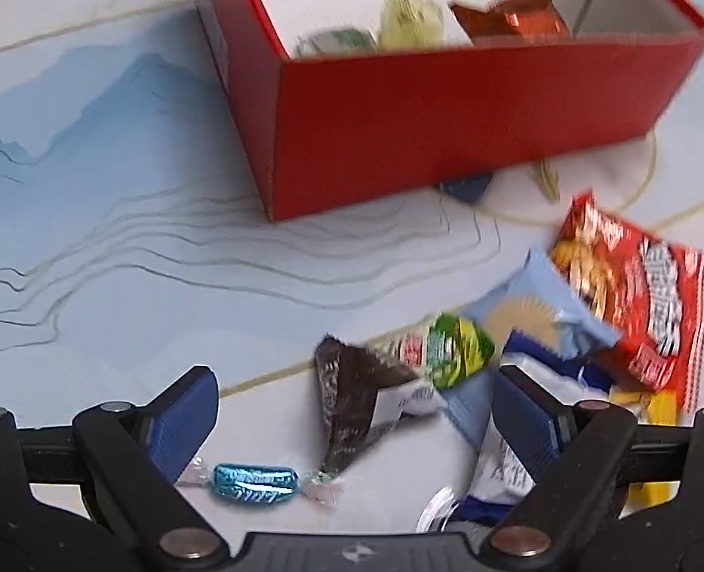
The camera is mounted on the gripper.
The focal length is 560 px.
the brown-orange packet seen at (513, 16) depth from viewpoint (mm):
303
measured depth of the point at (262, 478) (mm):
214
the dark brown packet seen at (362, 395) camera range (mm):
209
